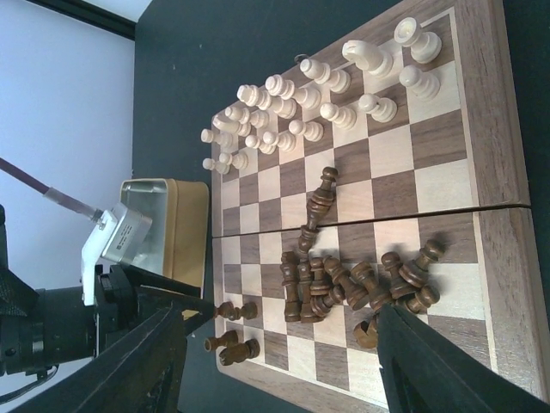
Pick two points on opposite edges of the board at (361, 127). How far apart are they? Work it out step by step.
Actual size ~ 14.2 cm
Edges: (352, 32), (371, 220)
Size in the image = sqrt((371 - 352)**2 + (220 - 32)**2) = 189 px
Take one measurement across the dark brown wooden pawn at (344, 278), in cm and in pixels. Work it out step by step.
Actual size ~ 4.1 cm
Edges: (328, 256), (364, 306)
Size in the image = sqrt((364 - 328)**2 + (306 - 256)**2) = 62 px
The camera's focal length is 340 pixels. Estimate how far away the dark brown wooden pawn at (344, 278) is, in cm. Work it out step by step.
Distance from the camera = focal length * actual size / size in the image = 340 * 4.1 / 62 = 22.5 cm
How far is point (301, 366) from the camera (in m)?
0.271
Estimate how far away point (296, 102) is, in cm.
29.1
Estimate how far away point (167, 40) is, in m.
0.576
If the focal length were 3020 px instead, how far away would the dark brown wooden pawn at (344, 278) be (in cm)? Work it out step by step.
Distance from the camera = focal length * actual size / size in the image = 3020 * 4.1 / 62 = 199.7 cm
